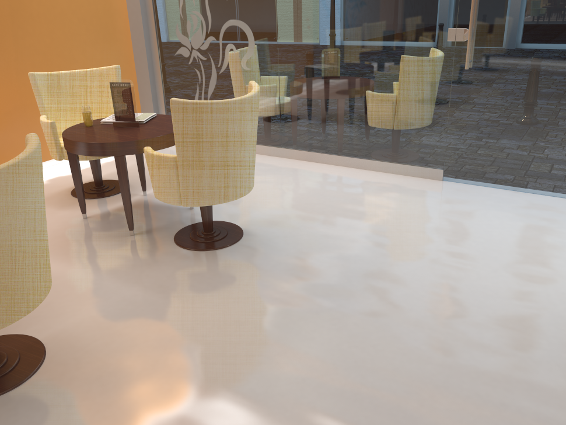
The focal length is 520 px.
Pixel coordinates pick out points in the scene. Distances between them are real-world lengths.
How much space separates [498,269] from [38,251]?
2444mm

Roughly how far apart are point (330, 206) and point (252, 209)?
602mm

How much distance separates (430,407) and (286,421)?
1.89 ft

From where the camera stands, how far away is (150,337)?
2525 mm

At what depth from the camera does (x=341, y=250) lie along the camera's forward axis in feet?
10.9

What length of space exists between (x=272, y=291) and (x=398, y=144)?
2.26 meters

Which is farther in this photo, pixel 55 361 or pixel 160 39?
pixel 160 39

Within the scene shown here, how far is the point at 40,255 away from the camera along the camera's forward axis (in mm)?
2143

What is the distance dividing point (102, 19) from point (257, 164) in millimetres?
2222

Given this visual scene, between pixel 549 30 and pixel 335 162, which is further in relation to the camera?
pixel 335 162

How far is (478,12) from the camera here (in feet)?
12.7

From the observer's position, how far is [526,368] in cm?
224

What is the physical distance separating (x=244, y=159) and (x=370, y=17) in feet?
6.50

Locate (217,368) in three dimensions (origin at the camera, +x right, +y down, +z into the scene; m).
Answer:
(-0.29, 0.69, 2.30)

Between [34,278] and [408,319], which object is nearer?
[34,278]

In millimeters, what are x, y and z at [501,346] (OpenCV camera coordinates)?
(1003, 615, 2377)

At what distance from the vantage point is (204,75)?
17.8ft

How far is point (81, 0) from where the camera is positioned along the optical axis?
508 cm

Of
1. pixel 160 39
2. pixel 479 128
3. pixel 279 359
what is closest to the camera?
pixel 279 359

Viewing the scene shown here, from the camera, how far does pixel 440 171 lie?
445 centimetres

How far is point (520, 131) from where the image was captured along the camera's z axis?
4.01 meters

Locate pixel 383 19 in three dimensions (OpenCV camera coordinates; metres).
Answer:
(0.83, -1.59, 4.27)

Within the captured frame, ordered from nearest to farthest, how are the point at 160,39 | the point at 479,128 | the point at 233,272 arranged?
the point at 233,272 < the point at 479,128 < the point at 160,39
